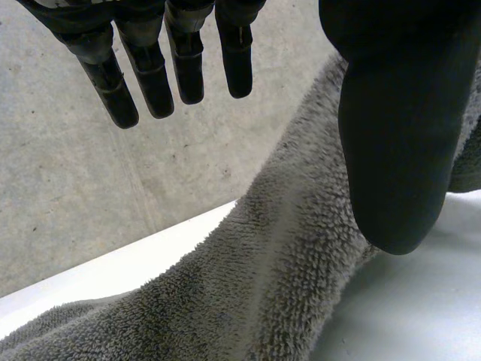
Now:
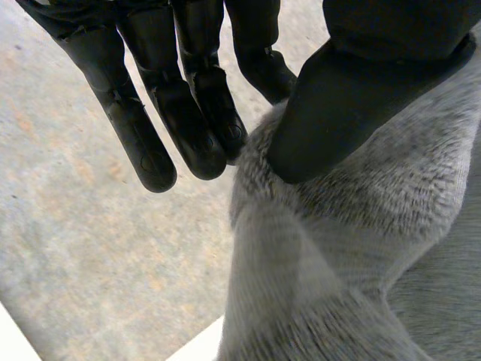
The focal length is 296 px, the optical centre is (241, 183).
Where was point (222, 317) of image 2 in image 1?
[38, 282]
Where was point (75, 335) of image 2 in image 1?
out of view
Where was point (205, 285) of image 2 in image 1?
[28, 242]
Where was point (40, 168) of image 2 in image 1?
out of view
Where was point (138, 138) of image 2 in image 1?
moved
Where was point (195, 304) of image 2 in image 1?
[6, 262]
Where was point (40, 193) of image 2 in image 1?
out of view
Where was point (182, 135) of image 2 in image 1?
moved
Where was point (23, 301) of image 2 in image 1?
out of view
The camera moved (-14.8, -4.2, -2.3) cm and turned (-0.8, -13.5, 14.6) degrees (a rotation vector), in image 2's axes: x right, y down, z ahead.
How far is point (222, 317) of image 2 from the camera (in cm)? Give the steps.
Match in image 1: (38, 282)
Lens distortion: small
With the camera's turn undone = (38, 282) rotated by (0.8, 13.5, -14.6) degrees = (154, 301)
Shift in x = 154 - 222 = -68 px
Pixels from centre = 154 - 241 = -87 px
Depth = (focal length · move right - pixels from centre · move ahead) / shift = (296 · (-14.8) - (-87) · (-2.3)) / (-68) = (-4380.8 - 200.1) / (-68) = -4580.9 / (-68) = 67.4 cm
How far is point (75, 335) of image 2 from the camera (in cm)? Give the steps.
Match in image 1: out of view, so can't triangulate
Depth by eye ≈ 60.4 cm
